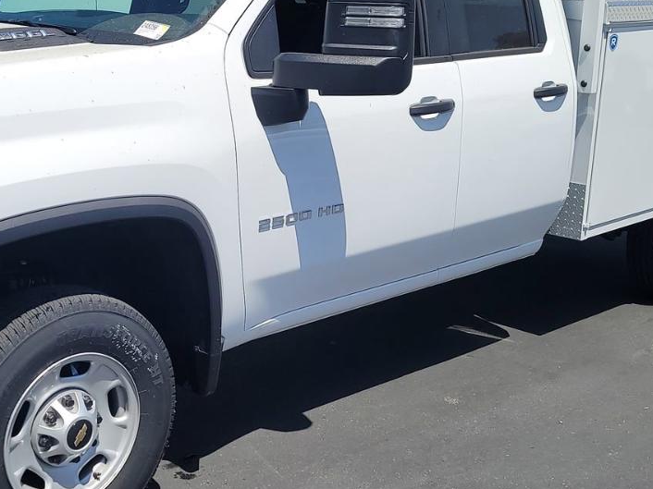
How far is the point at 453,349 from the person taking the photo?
5626 millimetres

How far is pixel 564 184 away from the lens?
5.18 m

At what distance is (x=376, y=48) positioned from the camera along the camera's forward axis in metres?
3.46

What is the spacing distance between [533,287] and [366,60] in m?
3.60

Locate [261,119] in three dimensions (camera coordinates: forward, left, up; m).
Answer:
(3.68, 0.22, 0.42)

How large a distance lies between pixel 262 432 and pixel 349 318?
1.59 m

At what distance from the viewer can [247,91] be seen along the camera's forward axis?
11.9 ft

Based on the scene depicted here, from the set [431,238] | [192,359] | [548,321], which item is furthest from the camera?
[548,321]

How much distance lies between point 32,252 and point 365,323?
289cm

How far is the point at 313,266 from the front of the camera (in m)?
4.00

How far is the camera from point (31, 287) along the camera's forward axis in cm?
332

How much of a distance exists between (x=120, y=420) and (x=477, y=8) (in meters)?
2.32

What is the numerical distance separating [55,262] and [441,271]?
1.84 metres

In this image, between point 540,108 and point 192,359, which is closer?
point 192,359

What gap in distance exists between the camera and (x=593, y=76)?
5182mm

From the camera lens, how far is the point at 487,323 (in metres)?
6.04

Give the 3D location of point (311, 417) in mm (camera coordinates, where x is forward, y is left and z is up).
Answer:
(4708, 68, -733)

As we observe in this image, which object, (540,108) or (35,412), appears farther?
(540,108)

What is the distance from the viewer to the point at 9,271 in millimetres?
3356

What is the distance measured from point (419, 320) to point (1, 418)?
10.8ft

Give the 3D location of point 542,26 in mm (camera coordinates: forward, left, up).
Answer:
(4947, -945, 963)

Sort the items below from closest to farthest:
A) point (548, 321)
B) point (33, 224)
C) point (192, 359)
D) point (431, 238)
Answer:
point (33, 224)
point (192, 359)
point (431, 238)
point (548, 321)

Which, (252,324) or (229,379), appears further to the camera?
(229,379)
